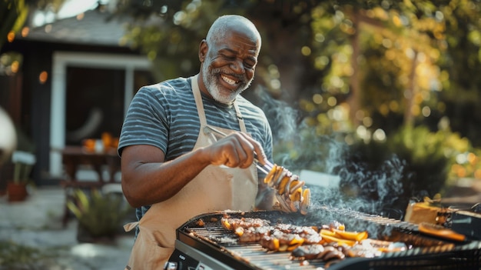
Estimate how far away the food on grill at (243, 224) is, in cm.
233.0
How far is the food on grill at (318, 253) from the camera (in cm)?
188.6
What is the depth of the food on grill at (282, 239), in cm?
201.4
